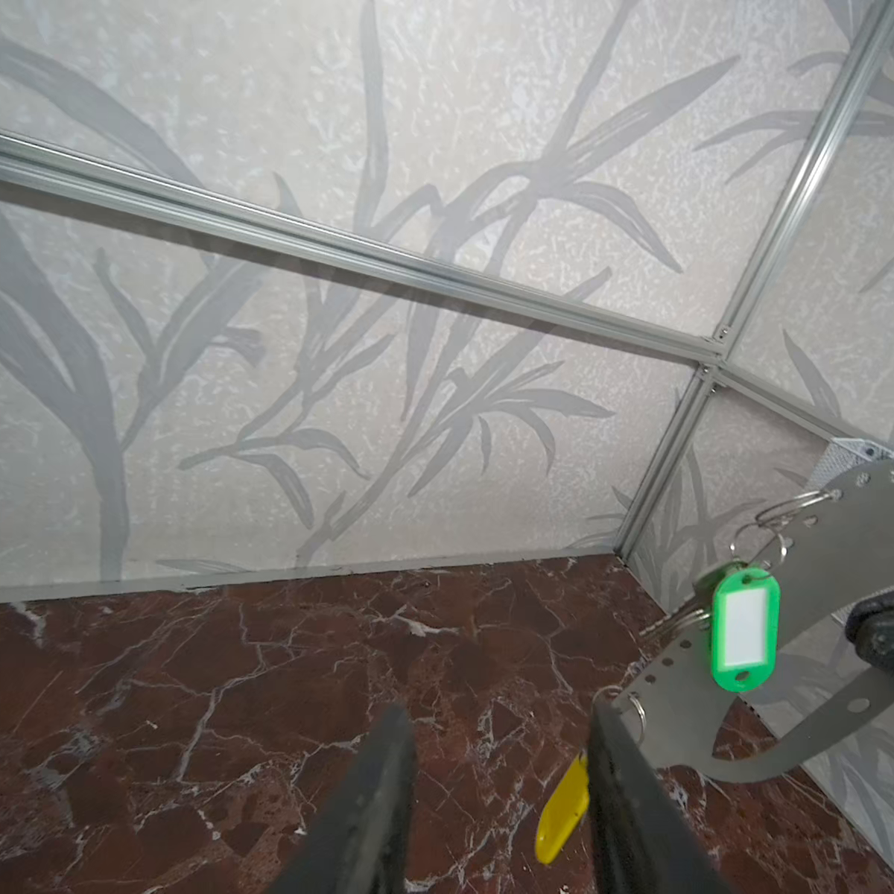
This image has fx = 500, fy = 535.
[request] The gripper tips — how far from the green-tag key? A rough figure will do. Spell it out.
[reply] Four inches
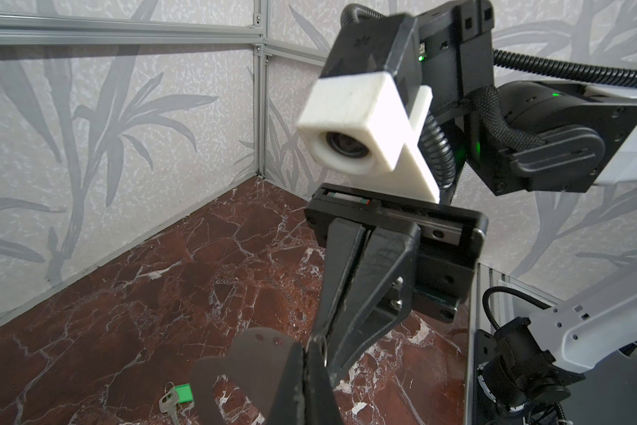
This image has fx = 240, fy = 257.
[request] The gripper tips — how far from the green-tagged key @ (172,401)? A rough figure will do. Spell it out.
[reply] Fifteen inches
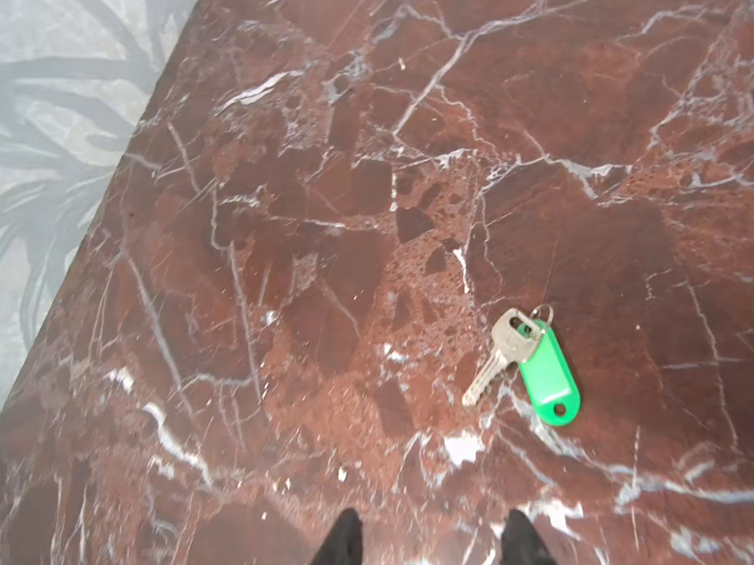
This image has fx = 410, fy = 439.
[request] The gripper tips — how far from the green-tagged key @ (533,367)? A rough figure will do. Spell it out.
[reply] Five inches
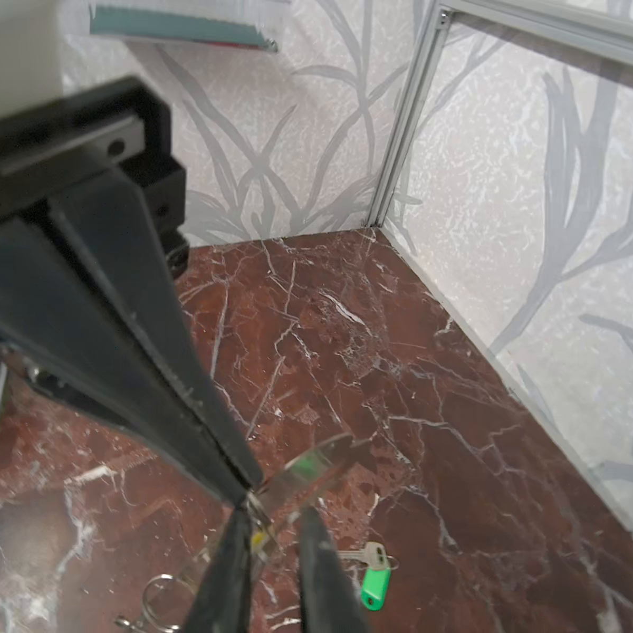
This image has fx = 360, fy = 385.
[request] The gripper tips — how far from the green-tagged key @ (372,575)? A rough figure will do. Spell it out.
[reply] Fourteen inches
